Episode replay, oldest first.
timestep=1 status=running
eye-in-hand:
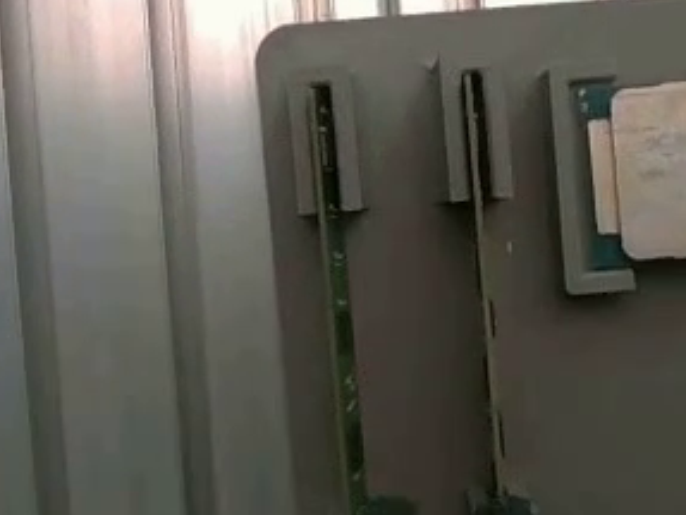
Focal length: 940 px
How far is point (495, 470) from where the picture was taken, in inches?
9.2
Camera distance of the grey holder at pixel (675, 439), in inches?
9.7
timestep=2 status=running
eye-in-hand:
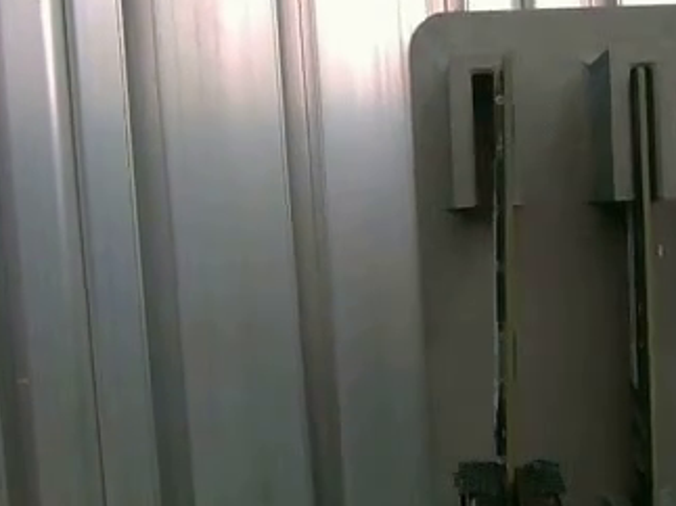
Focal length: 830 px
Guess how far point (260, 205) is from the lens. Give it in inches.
8.5
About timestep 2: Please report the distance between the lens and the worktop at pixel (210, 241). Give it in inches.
8.6
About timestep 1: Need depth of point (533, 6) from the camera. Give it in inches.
9.6
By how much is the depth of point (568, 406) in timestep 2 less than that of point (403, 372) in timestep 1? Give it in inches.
1.8
